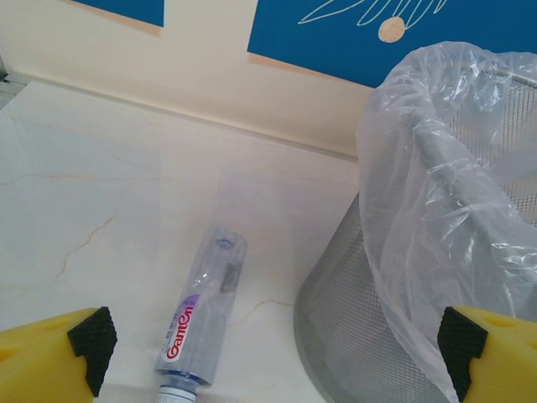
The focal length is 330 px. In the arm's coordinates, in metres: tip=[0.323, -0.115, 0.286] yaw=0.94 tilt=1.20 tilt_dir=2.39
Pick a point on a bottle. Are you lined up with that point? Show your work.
Bottle: at (187, 361)
Going straight down, the gripper lands: below the image
Error right in the image ≈ -0.012 m
Error up in the image ≈ 0.048 m
Image right, in the arm's axes = (cos(yaw), sin(yaw)) = (cos(0.94), sin(0.94)) = (0.590, 0.808)
Image up, in the arm's axes = (-sin(yaw), cos(yaw)) = (-0.808, 0.590)
Move = error right * image right + error up * image up = -0.012 * (0.590, 0.808) + 0.048 * (-0.808, 0.590) = (-0.046, 0.019) m
Target = tip + move = (0.323, -0.115) + (-0.046, 0.019) = (0.277, -0.096) m
Length of the move = sqrt((-0.046)^2 + 0.019^2) = 0.050 m
Lined up (within 0.02 m)? 0.050 >= 0.02, so no
